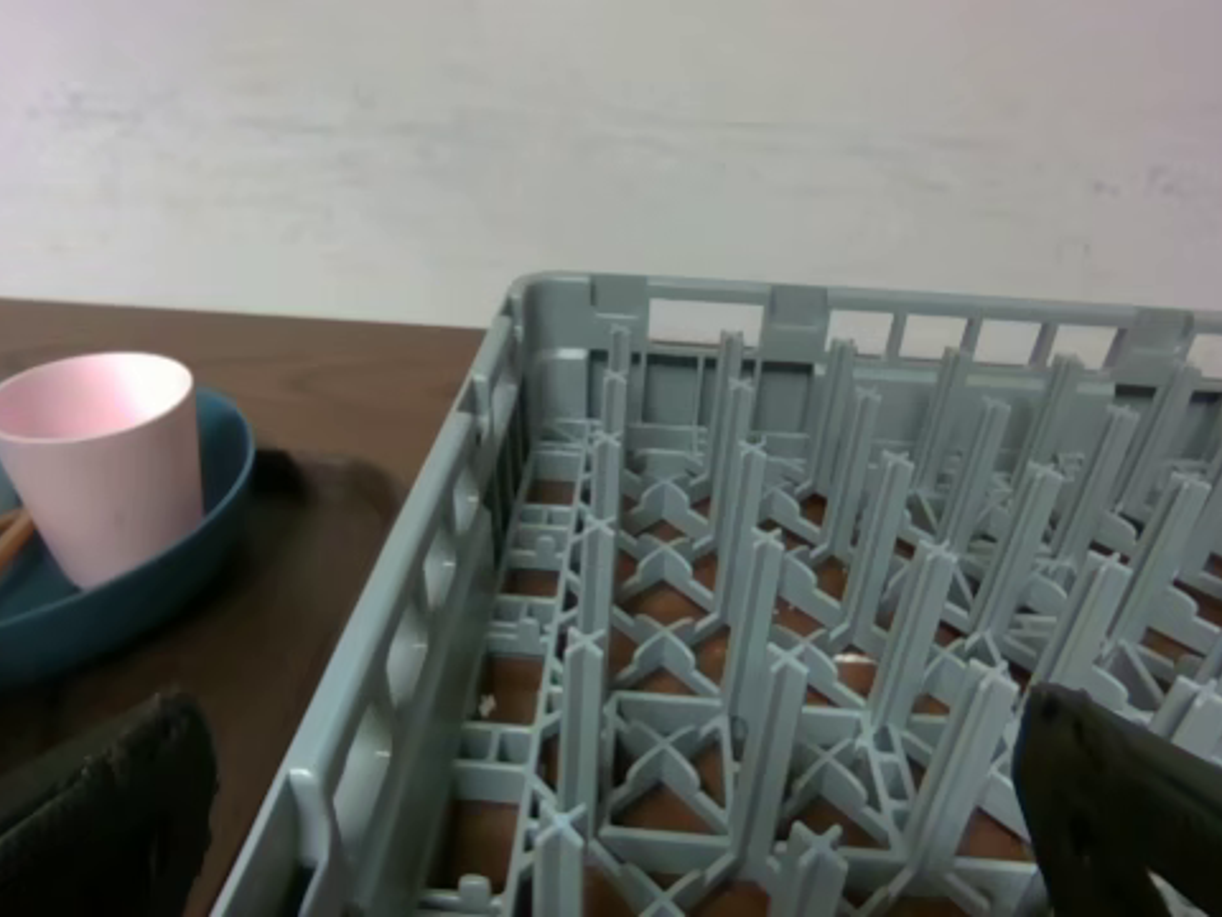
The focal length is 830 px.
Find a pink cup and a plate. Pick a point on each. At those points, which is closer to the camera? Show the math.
Pink cup: pixel (126, 518), depth: about 31.3 cm
Plate: pixel (39, 627), depth: about 27.9 cm
Depths: 27.9 < 31.3
Answer: plate
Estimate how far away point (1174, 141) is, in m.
0.497
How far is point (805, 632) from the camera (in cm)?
34.1
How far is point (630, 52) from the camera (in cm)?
50.5
